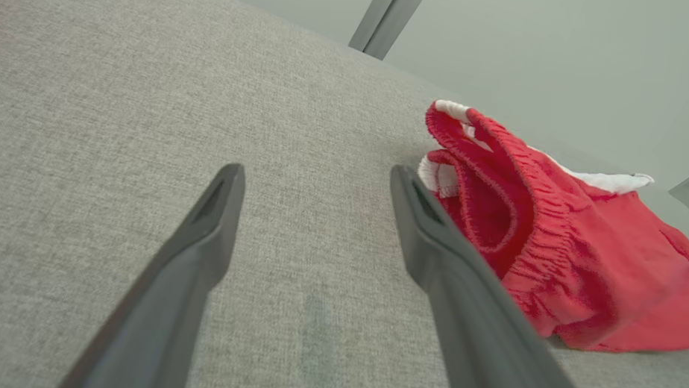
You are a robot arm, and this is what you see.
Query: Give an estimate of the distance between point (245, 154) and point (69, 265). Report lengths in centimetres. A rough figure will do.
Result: It comes to 9 centimetres.
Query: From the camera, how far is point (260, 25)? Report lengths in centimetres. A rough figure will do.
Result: Somewhere near 28 centimetres.
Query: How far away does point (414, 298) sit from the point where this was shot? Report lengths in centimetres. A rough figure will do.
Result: Close to 18 centimetres.
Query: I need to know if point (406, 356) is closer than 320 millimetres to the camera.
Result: yes
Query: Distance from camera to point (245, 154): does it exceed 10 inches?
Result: no
